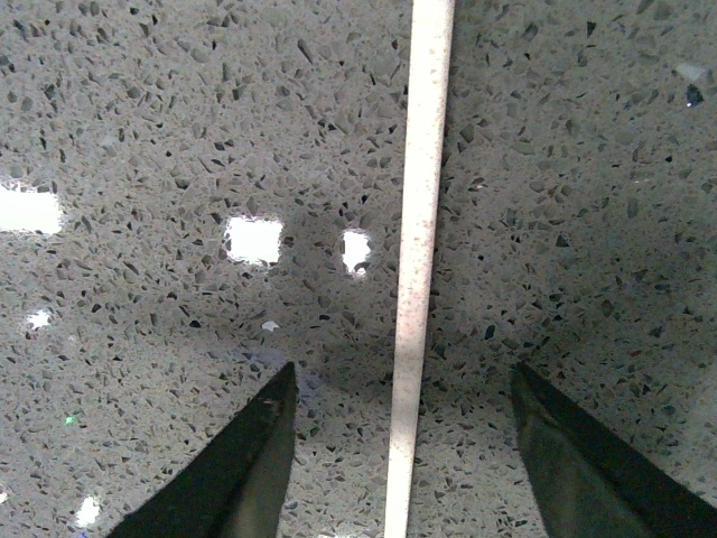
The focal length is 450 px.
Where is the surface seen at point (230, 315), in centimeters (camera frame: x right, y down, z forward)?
(-3.1, 1.0, 10.7)

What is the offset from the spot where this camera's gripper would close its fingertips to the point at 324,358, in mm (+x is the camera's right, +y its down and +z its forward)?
(-16, -2, 7)

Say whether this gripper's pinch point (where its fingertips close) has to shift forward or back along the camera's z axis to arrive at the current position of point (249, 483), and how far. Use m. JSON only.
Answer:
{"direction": "back", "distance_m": 0.033}

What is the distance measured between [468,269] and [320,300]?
3.4cm

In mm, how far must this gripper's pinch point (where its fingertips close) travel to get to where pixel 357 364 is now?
11

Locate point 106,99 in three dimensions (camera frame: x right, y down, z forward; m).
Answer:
(-0.054, -0.038, 0.095)

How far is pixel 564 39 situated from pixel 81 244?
11.3cm

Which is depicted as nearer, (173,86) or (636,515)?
(636,515)

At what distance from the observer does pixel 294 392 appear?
9.1cm

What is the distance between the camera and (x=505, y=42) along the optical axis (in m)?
0.08

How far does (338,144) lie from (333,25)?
0.02 metres

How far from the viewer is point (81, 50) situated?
0.303 ft

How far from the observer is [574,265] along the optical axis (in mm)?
94

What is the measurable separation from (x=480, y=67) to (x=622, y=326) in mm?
63

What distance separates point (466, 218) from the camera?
0.09m

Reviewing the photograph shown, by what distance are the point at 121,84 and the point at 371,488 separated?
0.373 feet

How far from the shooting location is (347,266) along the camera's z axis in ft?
0.33

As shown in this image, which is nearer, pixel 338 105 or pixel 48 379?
pixel 338 105

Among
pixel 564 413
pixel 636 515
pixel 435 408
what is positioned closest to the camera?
pixel 636 515

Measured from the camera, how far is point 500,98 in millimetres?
86

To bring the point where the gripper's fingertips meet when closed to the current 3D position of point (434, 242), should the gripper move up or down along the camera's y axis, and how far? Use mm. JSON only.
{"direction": "up", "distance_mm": 29}

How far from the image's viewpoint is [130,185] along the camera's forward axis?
3.93 inches

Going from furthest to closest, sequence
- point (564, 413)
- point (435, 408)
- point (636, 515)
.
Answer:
point (435, 408)
point (564, 413)
point (636, 515)

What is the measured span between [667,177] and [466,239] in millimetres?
40

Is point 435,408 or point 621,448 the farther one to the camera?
point 435,408

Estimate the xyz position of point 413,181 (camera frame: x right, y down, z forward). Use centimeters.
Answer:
(1.1, -1.8, 8.7)

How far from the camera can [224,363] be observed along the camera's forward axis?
0.366ft
